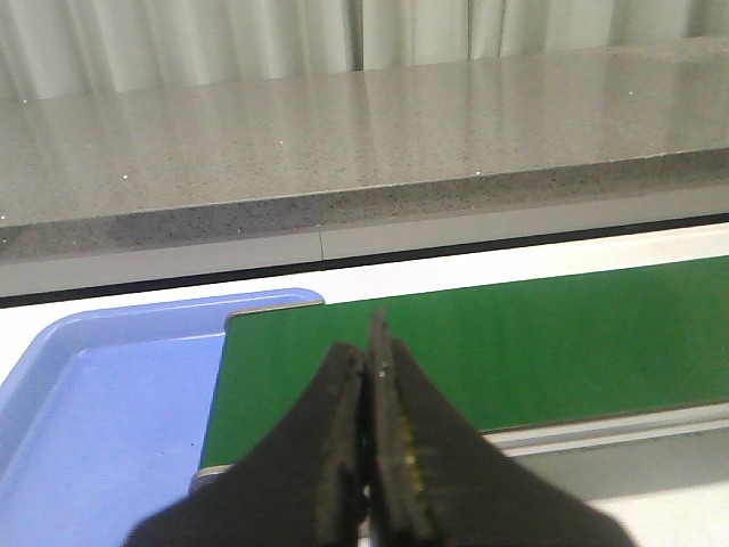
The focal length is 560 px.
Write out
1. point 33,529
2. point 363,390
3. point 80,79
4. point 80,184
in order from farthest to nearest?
point 80,79, point 80,184, point 33,529, point 363,390

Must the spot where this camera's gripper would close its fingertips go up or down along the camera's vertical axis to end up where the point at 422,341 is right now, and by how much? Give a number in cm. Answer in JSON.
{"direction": "down", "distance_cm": 3.0}

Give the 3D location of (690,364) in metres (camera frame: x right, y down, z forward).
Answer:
(0.202, 0.070, 0.352)

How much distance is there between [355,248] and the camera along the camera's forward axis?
0.600 m

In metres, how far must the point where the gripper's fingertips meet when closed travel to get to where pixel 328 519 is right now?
0.062

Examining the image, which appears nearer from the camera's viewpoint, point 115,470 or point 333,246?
point 115,470

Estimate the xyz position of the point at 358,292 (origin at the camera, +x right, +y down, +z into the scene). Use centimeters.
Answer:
(-0.7, 4.2, 56.2)

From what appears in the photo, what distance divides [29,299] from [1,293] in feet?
0.084

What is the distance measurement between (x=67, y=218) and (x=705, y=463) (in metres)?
0.563

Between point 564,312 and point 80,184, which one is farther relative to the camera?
point 80,184

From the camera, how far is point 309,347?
39.3 cm

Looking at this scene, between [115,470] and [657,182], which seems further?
[657,182]

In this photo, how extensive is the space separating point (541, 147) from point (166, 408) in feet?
1.539

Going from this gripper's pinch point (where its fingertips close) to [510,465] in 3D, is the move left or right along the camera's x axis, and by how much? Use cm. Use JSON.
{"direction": "right", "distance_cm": 1.8}

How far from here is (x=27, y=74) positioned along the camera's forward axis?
0.957 metres

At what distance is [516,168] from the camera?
23.13 inches

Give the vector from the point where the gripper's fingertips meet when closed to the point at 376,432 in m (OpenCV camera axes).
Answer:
(0.002, -0.006, -0.032)

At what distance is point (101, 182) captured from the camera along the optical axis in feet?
2.043

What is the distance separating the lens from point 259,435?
1.070ft

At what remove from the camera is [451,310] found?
0.417 metres

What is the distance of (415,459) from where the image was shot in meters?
0.069

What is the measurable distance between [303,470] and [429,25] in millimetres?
1011

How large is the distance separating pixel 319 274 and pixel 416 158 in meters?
0.169

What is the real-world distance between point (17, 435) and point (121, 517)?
120 millimetres

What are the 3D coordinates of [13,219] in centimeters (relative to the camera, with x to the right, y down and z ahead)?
(-34.4, -3.1, 55.5)

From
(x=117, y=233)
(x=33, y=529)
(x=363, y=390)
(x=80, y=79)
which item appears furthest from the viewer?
(x=80, y=79)

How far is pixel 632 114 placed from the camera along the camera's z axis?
2.343 ft
